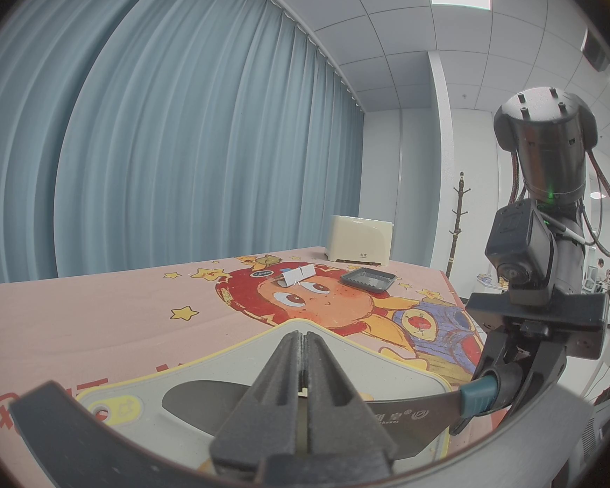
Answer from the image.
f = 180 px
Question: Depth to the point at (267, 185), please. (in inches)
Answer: 48.1 inches

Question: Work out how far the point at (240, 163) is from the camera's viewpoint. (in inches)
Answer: 39.8 inches

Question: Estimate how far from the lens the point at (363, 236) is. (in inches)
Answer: 24.0 inches

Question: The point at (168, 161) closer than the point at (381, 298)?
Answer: No

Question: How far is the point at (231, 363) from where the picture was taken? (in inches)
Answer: 5.3 inches

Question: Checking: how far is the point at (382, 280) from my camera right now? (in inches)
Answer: 17.0 inches

